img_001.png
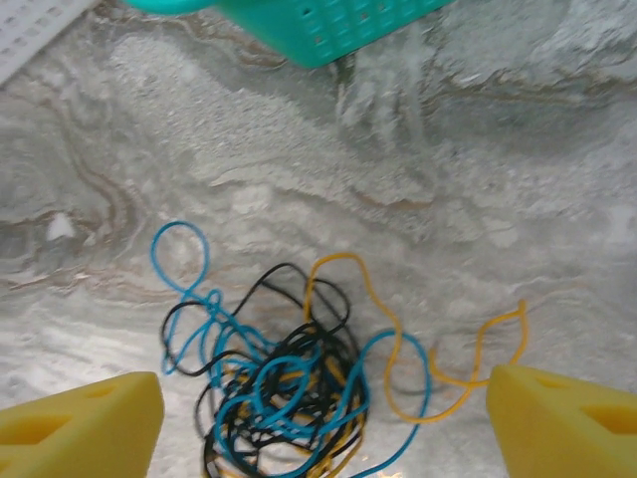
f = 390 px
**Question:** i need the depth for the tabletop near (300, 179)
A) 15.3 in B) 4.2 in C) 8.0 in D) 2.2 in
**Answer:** C

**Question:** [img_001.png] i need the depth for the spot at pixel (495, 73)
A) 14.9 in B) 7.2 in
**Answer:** B

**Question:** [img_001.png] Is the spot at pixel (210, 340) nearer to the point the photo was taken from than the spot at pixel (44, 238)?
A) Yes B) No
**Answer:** A

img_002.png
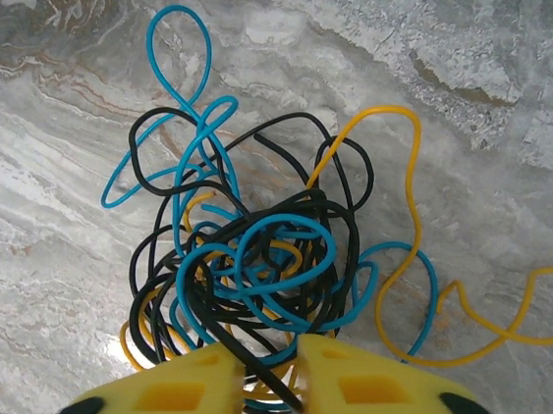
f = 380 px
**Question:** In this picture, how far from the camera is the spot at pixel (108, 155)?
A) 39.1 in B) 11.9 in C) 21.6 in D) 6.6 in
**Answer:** D

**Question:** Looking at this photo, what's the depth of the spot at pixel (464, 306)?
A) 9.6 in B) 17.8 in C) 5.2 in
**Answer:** C

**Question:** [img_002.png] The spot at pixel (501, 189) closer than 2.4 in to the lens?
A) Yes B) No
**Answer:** B

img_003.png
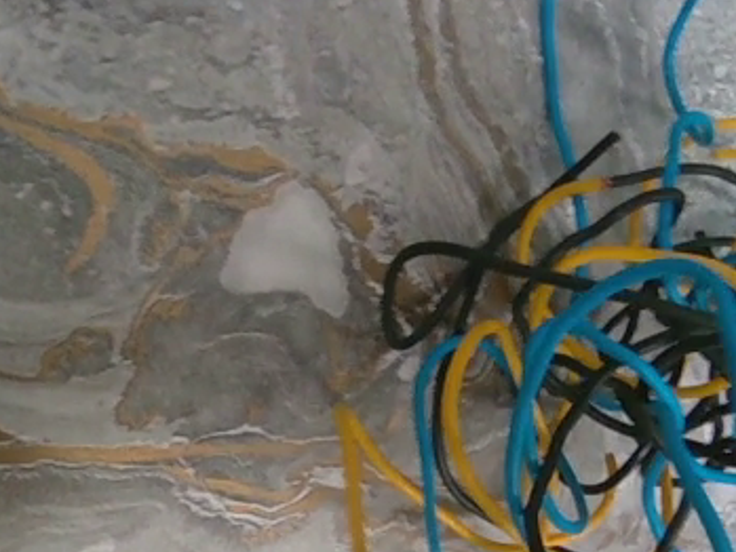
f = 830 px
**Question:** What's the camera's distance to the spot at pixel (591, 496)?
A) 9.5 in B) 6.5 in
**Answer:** B

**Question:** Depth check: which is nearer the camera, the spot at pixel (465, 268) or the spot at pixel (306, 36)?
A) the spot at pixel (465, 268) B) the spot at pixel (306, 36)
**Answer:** B

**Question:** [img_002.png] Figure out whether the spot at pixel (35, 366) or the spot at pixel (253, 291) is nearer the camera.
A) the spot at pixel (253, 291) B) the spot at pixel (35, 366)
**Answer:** A

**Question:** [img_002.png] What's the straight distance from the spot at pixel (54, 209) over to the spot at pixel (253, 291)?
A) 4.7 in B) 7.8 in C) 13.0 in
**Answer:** A

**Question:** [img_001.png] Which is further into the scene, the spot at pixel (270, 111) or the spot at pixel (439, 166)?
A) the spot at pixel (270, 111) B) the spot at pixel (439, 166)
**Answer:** A

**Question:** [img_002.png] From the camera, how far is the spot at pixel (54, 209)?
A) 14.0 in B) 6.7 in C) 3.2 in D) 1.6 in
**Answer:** B

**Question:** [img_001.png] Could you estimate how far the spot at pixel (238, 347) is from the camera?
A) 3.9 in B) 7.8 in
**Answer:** B

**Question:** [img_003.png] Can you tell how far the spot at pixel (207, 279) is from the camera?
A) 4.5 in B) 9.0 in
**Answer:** A

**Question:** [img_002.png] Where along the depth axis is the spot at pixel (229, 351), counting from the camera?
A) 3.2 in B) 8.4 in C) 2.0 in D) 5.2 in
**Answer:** A

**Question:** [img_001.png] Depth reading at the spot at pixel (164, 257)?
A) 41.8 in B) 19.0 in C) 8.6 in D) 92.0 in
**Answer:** C

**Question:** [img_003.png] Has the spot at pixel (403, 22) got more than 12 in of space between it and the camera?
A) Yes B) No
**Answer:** B

